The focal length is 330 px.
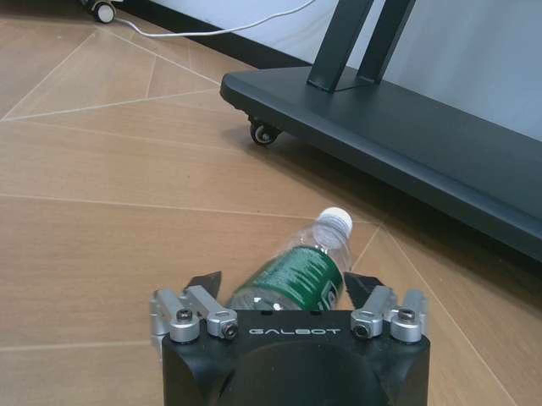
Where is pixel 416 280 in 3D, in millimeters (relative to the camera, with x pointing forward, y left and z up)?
(321, -146, -72)

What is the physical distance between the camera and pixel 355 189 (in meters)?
0.444

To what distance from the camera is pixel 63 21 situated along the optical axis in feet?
2.525

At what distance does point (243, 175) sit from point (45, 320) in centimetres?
25.4

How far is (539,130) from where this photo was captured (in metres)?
0.614

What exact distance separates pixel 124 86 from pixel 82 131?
0.185m

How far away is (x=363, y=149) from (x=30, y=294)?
0.312 metres

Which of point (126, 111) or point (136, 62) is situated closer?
point (126, 111)

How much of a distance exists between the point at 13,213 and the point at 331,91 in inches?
15.91

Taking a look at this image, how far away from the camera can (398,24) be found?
22.40 inches

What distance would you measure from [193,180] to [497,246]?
0.383 metres

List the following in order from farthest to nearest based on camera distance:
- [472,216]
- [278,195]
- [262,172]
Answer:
[262,172] → [278,195] → [472,216]

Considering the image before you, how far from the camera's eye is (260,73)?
18.64 inches

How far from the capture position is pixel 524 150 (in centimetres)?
49.7

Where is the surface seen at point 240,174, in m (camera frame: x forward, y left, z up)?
(0.404, 0.031, 0.039)

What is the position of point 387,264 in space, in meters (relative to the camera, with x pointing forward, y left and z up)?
(0.330, -0.120, -0.058)

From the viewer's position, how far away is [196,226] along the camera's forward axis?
307mm

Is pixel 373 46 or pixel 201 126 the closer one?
pixel 201 126

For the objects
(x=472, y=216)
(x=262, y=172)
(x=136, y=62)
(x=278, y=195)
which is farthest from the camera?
(x=136, y=62)

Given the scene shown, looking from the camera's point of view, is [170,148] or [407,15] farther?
[407,15]

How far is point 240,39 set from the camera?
872mm

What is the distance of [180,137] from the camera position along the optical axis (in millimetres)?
446

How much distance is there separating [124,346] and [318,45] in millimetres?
767
